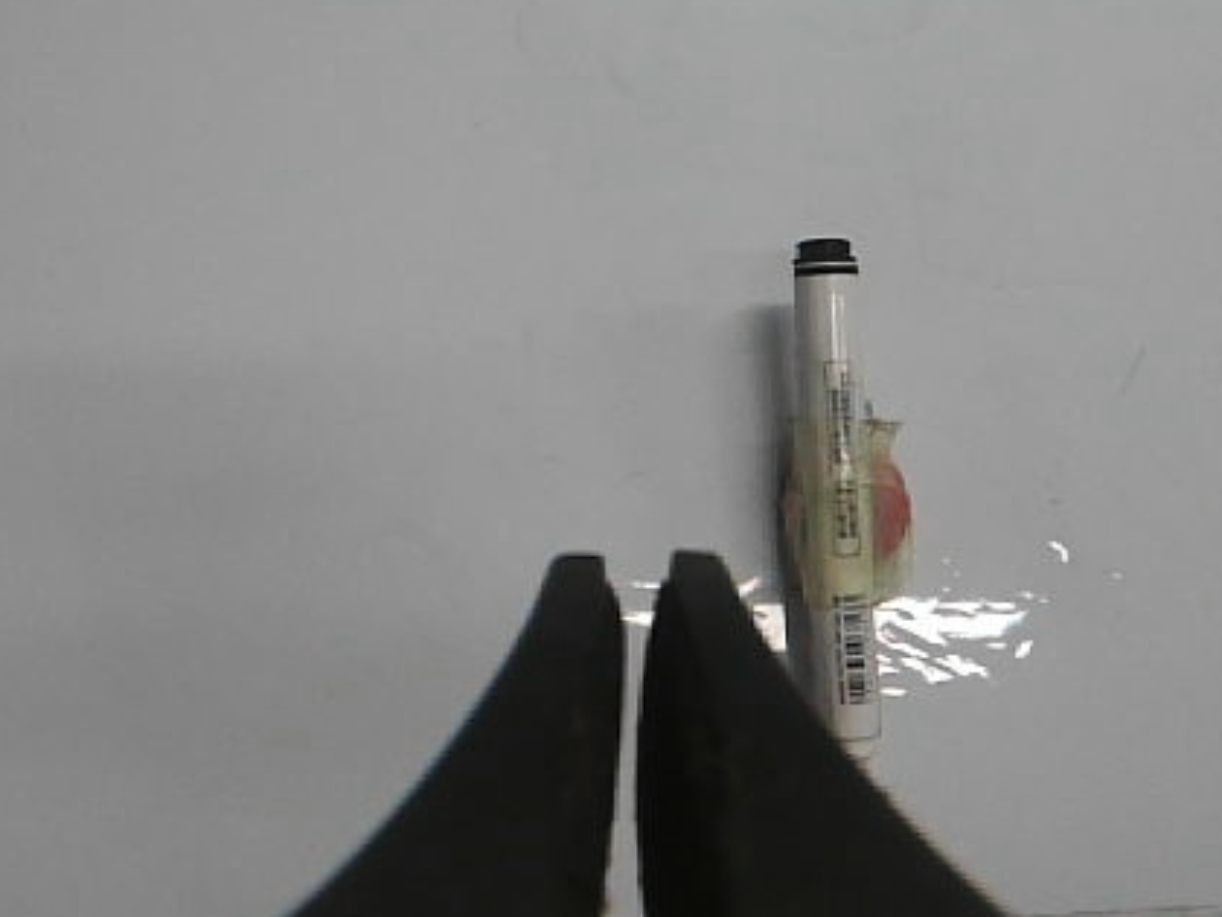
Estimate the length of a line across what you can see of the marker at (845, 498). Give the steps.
True span ≈ 1.6 cm
Opposite edges: (802, 500), (872, 497)
Span in the image = √((872 − 802)² + (500 − 497)²) = 70 px
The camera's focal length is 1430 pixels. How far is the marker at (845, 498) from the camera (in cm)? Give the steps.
Depth = focal length × true span ÷ span in the image = 1430 × 1.6 ÷ 70 = 32.7 cm
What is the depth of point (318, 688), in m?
0.332
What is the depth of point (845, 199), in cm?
36.4
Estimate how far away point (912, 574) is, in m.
0.349
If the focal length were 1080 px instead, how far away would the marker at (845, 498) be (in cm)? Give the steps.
Depth = focal length × true span ÷ span in the image = 1080 × 1.6 ÷ 70 = 24.7 cm
